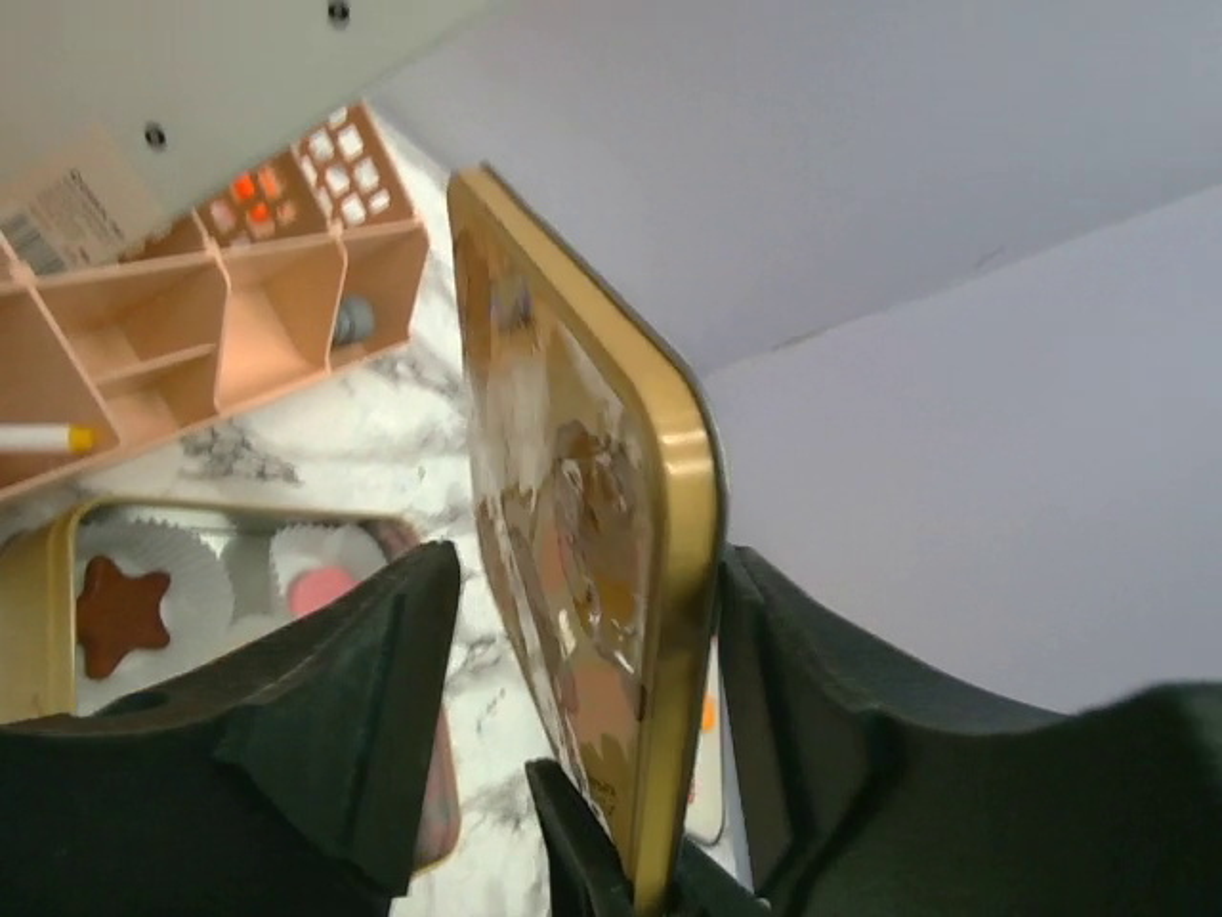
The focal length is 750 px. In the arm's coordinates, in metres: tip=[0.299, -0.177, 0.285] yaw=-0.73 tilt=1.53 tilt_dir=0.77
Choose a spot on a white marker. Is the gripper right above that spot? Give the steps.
White marker: at (20, 438)
Going straight down, the gripper lands at: (583, 562)
Offset right in the picture ≈ -0.046 m
Offset up in the picture ≈ 0.083 m
Picture right, in the arm's axes = (cos(yaw), sin(yaw)) = (cos(-0.73), sin(-0.73)) = (0.745, -0.667)
Picture up, in the arm's axes = (-sin(yaw), cos(yaw)) = (0.667, 0.745)
Move = offset right × picture right + offset up × picture up = -0.046 × (0.745, -0.667) + 0.083 × (0.667, 0.745) = (0.021, 0.093) m
Goal = tip + move = (0.299, -0.177) + (0.021, 0.093) = (0.320, -0.084) m
Length of the move = √(0.021² + 0.093²) = 0.095 m
Lined up (within 0.02 m)? 0.095 ≥ 0.02, so no
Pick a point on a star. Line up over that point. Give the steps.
Star: at (121, 621)
Going straight down, the gripper lands at: (583, 562)
Offset right in the picture ≈ 0.030 m (as if seen from straight overhead; perspective puts the point's pixel left of the landing spot)
Offset up in the picture ≈ 0.056 m (as if seen from straight overhead; perspective puts the point's pixel below the landing spot)
Picture right, in the arm's axes = (cos(yaw), sin(yaw)) = (cos(-0.73), sin(-0.73)) = (0.745, -0.667)
Picture up, in the arm's axes = (-sin(yaw), cos(yaw)) = (0.667, 0.745)
Move = offset right × picture right + offset up × picture up = 0.030 × (0.745, -0.667) + 0.056 × (0.667, 0.745) = (0.060, 0.022) m
Goal = tip + move = (0.299, -0.177) + (0.060, 0.022) = (0.359, -0.155) m
Length of the move = √(0.060² + 0.022²) = 0.064 m
Lined up to begin with (within 0.02 m)? 0.064 ≥ 0.02, so no
